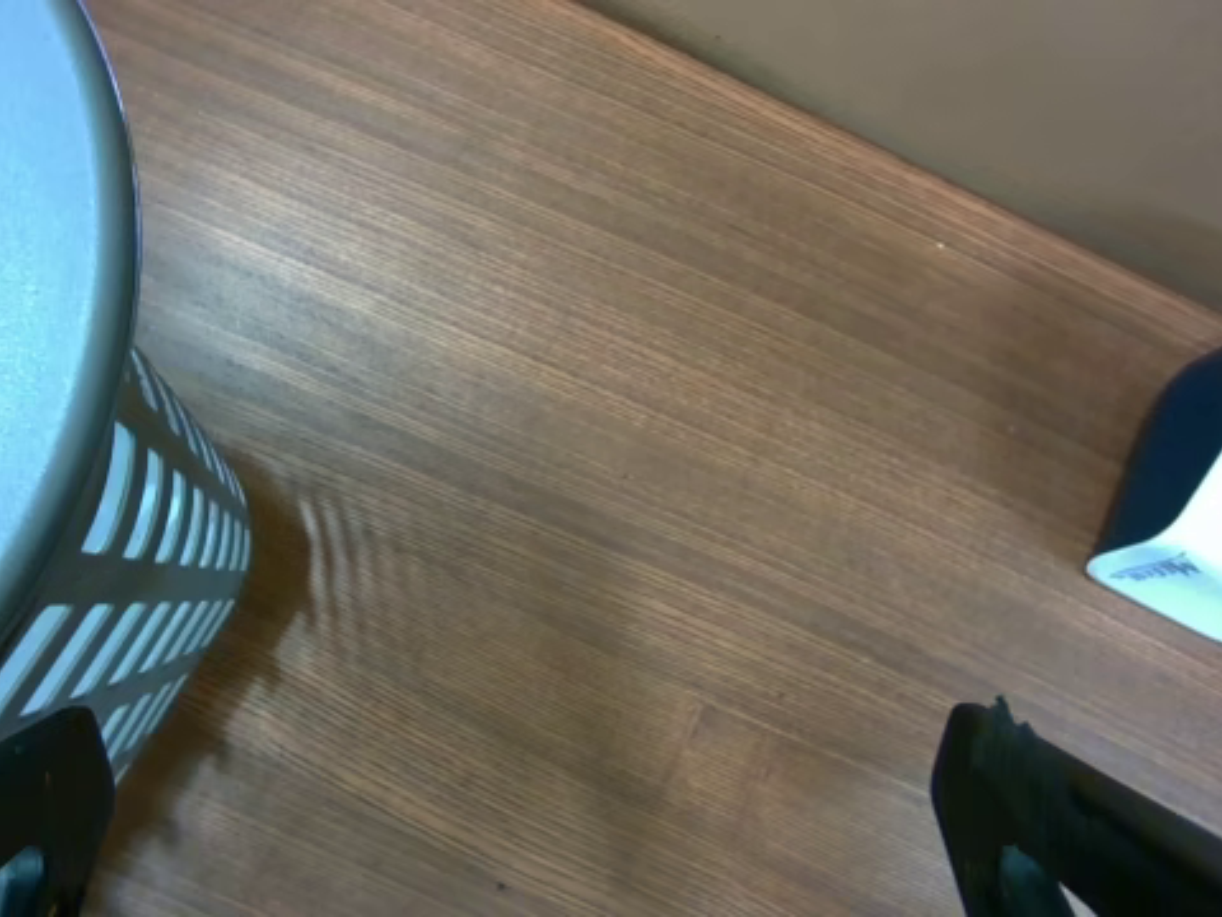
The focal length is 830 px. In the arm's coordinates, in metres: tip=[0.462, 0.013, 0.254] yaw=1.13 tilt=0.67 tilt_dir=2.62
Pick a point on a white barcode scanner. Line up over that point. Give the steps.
White barcode scanner: pixel (1218, 548)
Going straight down, the gripper lands at: (481, 667)
Gap right in the picture ≈ 0.287 m
Gap up in the picture ≈ 0.048 m
Picture right, in the arm's axes = (cos(yaw), sin(yaw)) = (cos(1.13), sin(1.13)) = (0.427, 0.904)
Picture up, in the arm's axes = (-sin(yaw), cos(yaw)) = (-0.904, 0.427)
Move = gap right * picture right + gap up * picture up = 0.287 * (0.427, 0.904) + 0.048 * (-0.904, 0.427) = (0.079, 0.280) m
Target = tip + move = (0.462, 0.013) + (0.079, 0.280) = (0.541, 0.293) m
Length of the move = sqrt(0.079^2 + 0.280^2) = 0.291 m
Already lined up (within 0.02 m)? 0.291 >= 0.02, so no
